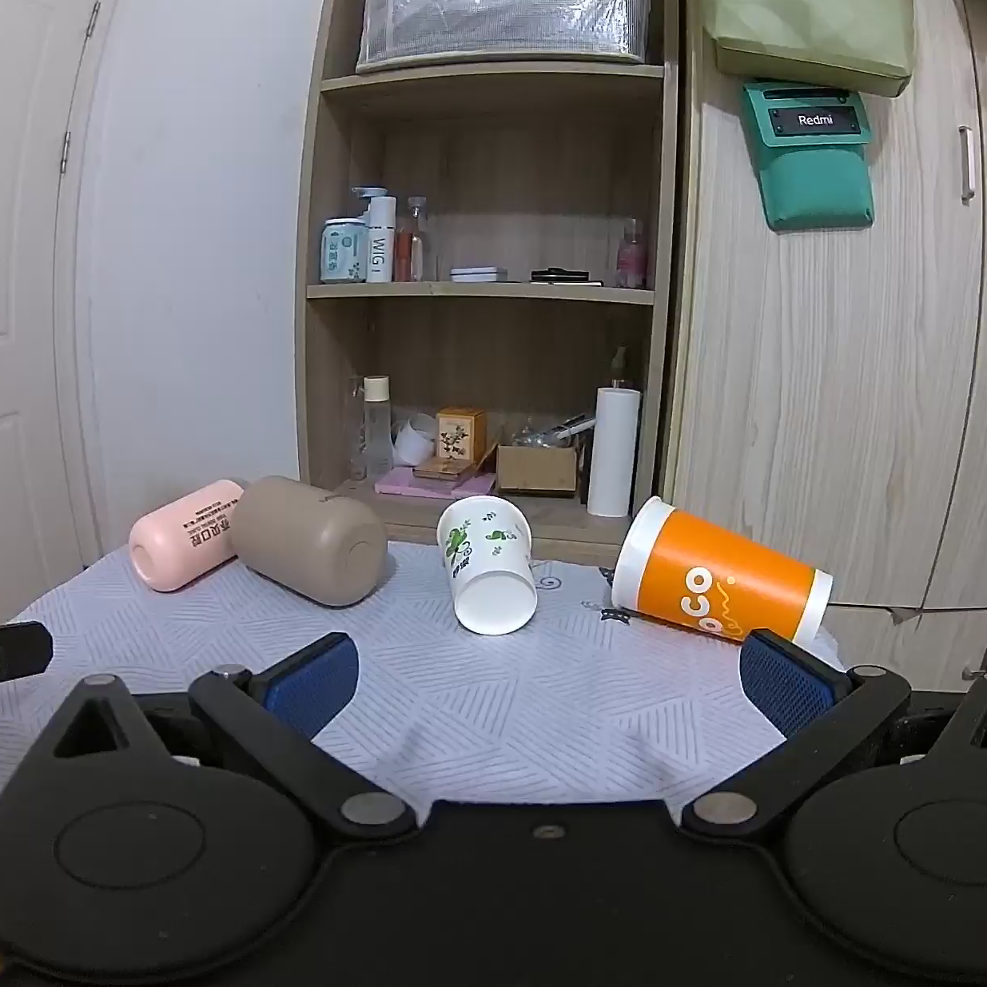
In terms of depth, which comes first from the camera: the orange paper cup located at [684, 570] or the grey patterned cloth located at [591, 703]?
the grey patterned cloth
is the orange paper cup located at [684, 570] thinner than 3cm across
no
